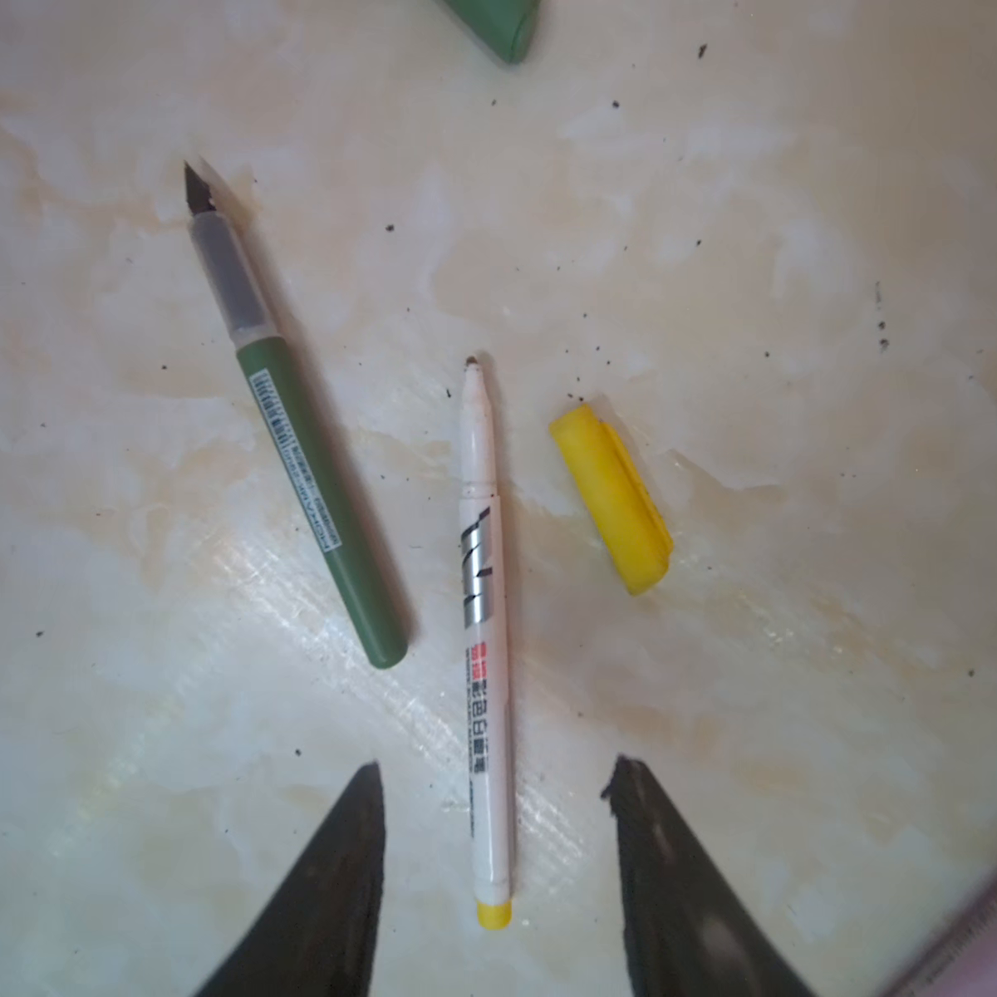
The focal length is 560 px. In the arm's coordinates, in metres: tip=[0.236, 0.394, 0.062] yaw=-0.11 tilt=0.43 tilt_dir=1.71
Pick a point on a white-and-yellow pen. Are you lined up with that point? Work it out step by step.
White-and-yellow pen: at (484, 605)
Going straight down, the gripper lands at: (510, 689)
Error right in the picture ≈ -0.006 m
Error up in the picture ≈ 0.019 m
Picture right, in the arm's axes = (cos(yaw), sin(yaw)) = (cos(-0.11), sin(-0.11)) = (0.994, -0.110)
Picture up, in the arm's axes = (-sin(yaw), cos(yaw)) = (0.110, 0.994)
Move = error right × picture right + error up × picture up = -0.006 × (0.994, -0.110) + 0.019 × (0.110, 0.994) = (-0.004, 0.020) m
Goal = tip + move = (0.236, 0.394) + (-0.004, 0.020) = (0.232, 0.414) m
Length of the move = √((-0.004)² + 0.020²) = 0.02040 m
Lined up (within 0.02 m)? 0.02040 ≥ 0.02, so no
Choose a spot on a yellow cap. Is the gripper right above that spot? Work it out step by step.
Yellow cap: at (611, 501)
Going straight down, the gripper lands at: (510, 689)
Error right in the picture ≈ 0.023 m
Error up in the picture ≈ 0.043 m
Picture right, in the arm's axes = (cos(yaw), sin(yaw)) = (cos(-0.11), sin(-0.11)) = (0.994, -0.110)
Picture up, in the arm's axes = (-sin(yaw), cos(yaw)) = (0.110, 0.994)
Move = error right × picture right + error up × picture up = 0.023 × (0.994, -0.110) + 0.043 × (0.110, 0.994) = (0.028, 0.040) m
Goal = tip + move = (0.236, 0.394) + (0.028, 0.040) = (0.264, 0.434) m
Length of the move = √(0.028² + 0.040²) = 0.049 m
Lined up (within 0.02 m)? 0.049 ≥ 0.02, so no
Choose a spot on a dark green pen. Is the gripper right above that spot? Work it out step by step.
Dark green pen: at (297, 449)
Going straight down, the gripper lands at: (510, 689)
Error right in the picture ≈ -0.050 m
Error up in the picture ≈ 0.054 m
Picture right, in the arm's axes = (cos(yaw), sin(yaw)) = (cos(-0.11), sin(-0.11)) = (0.994, -0.110)
Picture up, in the arm's axes = (-sin(yaw), cos(yaw)) = (0.110, 0.994)
Move = error right × picture right + error up × picture up = -0.050 × (0.994, -0.110) + 0.054 × (0.110, 0.994) = (-0.044, 0.059) m
Goal = tip + move = (0.236, 0.394) + (-0.044, 0.059) = (0.192, 0.453) m
Length of the move = √((-0.044)² + 0.059²) = 0.074 m
Lined up (within 0.02 m)? 0.074 ≥ 0.02, so no
